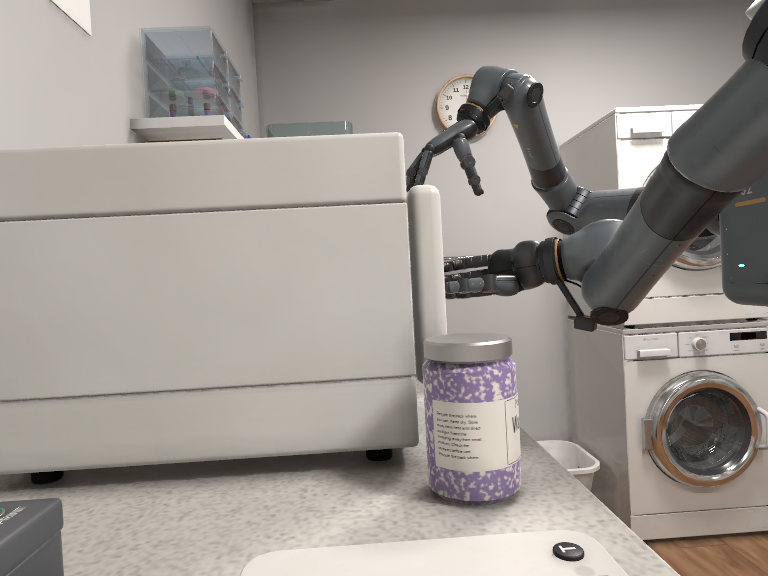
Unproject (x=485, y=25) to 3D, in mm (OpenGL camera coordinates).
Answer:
(493, 1276, -2527)

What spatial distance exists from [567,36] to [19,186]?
2.654 metres

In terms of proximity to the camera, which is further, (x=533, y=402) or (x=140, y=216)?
(x=533, y=402)

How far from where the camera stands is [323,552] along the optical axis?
1.070 ft

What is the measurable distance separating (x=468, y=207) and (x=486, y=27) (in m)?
0.877

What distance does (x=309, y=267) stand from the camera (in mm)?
504

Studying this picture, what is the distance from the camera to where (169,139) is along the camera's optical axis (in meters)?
1.137

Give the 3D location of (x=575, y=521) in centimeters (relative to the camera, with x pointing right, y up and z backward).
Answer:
(14.2, -17.3, -38.5)

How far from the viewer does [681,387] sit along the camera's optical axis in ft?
6.525

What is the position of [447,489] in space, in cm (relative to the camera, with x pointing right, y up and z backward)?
(5.2, -16.5, -42.5)

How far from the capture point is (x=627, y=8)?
2.554 m

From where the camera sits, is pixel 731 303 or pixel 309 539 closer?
pixel 309 539

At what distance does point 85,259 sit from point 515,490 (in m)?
0.443

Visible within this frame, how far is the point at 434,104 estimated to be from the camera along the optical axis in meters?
2.524

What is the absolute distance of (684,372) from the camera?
6.676 feet

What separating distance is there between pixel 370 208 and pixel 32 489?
428 millimetres

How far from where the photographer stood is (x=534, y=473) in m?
0.480

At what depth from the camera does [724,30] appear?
2.577m

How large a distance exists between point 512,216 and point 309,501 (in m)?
2.279

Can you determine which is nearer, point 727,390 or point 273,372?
point 273,372

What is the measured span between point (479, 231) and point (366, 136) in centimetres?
210.0

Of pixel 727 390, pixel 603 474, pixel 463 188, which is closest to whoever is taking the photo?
pixel 727 390

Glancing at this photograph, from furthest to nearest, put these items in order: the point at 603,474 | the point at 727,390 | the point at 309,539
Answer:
1. the point at 603,474
2. the point at 727,390
3. the point at 309,539
